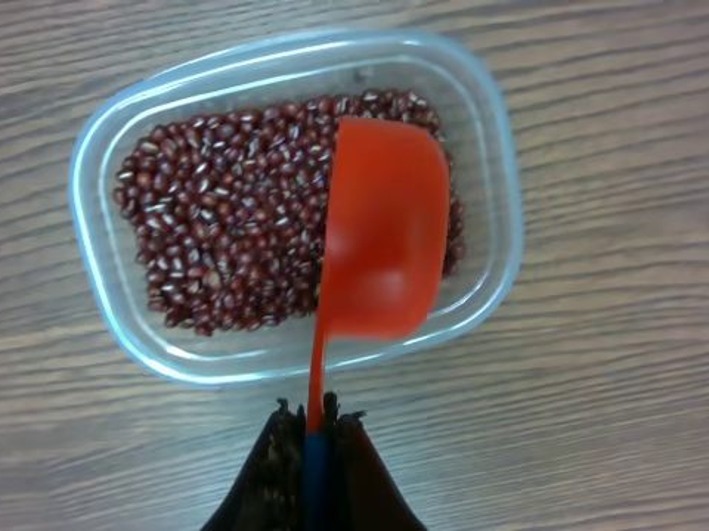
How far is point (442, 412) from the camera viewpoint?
0.888 feet

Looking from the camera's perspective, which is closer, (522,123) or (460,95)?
(460,95)

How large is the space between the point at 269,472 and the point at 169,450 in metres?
0.228

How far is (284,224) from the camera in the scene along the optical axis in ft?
0.690

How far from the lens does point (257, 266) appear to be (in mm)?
208

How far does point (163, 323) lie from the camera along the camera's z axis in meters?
0.188

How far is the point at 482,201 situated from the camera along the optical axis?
0.619 ft

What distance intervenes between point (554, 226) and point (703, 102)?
0.315ft

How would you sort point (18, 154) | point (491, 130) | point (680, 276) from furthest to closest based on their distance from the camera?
point (680, 276), point (18, 154), point (491, 130)

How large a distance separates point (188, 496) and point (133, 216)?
0.173m

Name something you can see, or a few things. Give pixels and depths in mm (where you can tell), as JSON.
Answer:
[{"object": "clear tub", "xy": [96, 162]}, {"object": "red scoop", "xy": [375, 235], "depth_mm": 117}]

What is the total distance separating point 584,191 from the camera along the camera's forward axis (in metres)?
0.254

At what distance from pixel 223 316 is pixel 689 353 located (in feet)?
0.837

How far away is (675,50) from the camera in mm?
245

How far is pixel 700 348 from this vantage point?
0.276 meters

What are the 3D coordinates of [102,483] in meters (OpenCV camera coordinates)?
(-0.142, 0.123, 0.262)

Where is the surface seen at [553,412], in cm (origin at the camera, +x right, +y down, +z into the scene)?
(11.2, 8.3, 27.6)

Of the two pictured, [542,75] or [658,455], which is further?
[658,455]
